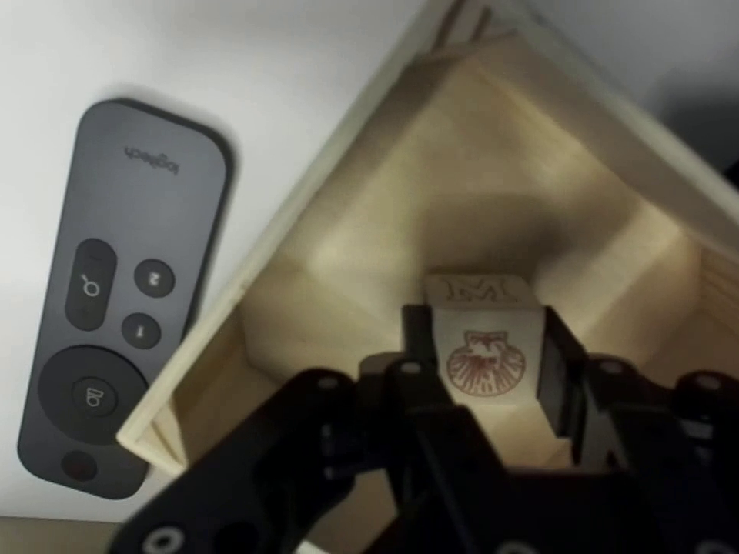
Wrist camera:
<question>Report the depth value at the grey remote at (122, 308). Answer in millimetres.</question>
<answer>185 mm.</answer>
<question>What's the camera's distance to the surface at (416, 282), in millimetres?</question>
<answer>About 186 mm from the camera.</answer>
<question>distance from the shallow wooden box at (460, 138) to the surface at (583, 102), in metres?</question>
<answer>Somewhere around 0.055 m.</answer>
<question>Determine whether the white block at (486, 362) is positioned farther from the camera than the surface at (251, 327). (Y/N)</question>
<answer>N</answer>
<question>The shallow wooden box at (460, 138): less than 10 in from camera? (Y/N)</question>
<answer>Y</answer>
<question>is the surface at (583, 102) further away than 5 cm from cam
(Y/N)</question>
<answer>Y</answer>
